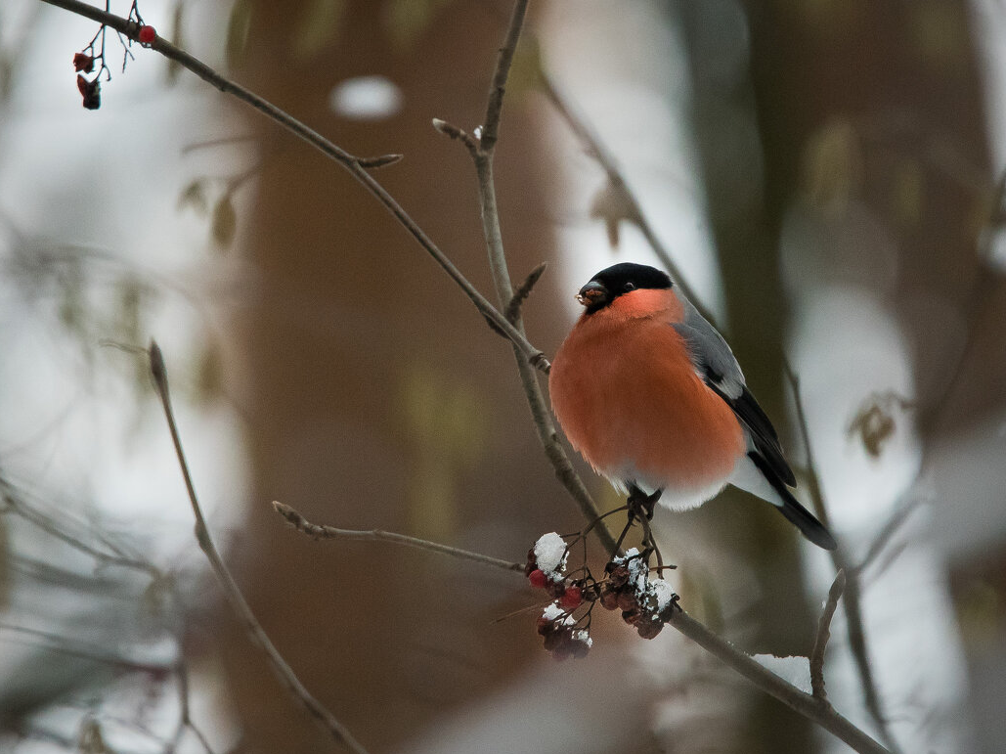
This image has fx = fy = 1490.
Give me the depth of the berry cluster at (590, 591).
roughly 0.587 m
